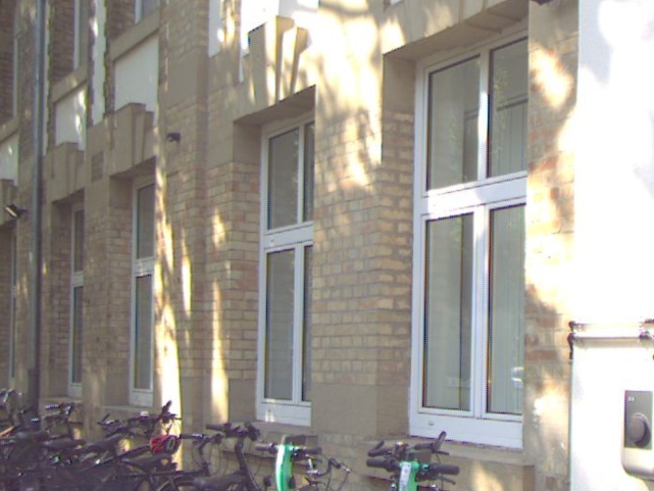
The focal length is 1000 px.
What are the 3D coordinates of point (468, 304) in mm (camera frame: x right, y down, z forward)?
(809, 327, 5740)

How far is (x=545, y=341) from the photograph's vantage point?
4.87 m

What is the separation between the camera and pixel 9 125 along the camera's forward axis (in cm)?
1402

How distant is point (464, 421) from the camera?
18.8ft

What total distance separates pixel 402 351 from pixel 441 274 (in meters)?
0.61

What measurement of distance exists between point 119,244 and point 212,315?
2855mm

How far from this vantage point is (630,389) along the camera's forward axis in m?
4.18

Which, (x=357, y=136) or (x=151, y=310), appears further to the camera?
(x=151, y=310)

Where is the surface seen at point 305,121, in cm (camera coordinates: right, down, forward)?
(-15, -79, 696)

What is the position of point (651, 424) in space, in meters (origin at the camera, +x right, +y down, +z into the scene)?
(1.30, 0.68, 3.95)

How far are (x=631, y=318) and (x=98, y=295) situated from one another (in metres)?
7.17

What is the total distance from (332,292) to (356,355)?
50 cm

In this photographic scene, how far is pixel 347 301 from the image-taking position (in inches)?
249

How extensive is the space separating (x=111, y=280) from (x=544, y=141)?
21.3 feet

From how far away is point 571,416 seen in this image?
4494 mm

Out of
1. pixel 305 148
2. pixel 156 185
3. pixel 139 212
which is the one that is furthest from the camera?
pixel 139 212

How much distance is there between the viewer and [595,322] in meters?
4.46

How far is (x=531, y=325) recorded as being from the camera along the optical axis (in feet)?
16.3

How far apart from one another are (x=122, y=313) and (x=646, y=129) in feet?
23.9

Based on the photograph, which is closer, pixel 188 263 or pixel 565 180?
pixel 565 180

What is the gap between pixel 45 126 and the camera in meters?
12.4

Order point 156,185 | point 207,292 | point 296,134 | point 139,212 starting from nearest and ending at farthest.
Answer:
point 296,134 → point 207,292 → point 156,185 → point 139,212

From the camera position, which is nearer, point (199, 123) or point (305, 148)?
point (305, 148)
